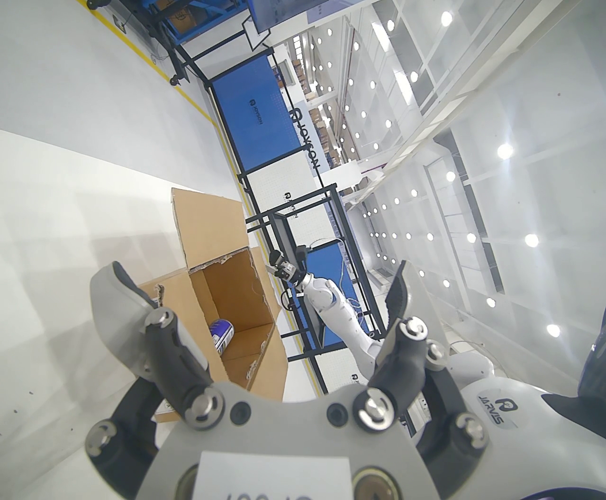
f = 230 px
Query: What distance is the box @ (222, 284) from the camera at? Roughly is fine.
Result: 0.6 m
Query: Is the point at (459, 93) less than 7 m from the camera? (yes/no)
Result: yes
Query: Guess how far the can @ (221, 332) is from the lens. Roughly is fine.
Result: 0.5 m
Query: Let me check the distance from the point at (167, 69) to the can @ (221, 332). Roughly is fine.
Result: 3.1 m
Query: When you look at this picture and think about how far things are from the camera, which would you say is nearer, the point at (123, 176) or the point at (396, 78)?
Result: the point at (123, 176)
Query: How much distance lies between the point at (421, 85) and the box @ (222, 284), point to point? Roughly is fine.
Result: 5.4 m
Query: Please tell me the depth of the point at (504, 76) as seen from the camera. Roughly is fine.
Result: 3.5 m
Query: Determine the additional camera distance of the point at (471, 331) over the point at (167, 69). Roughly is fine.
Result: 3.0 m
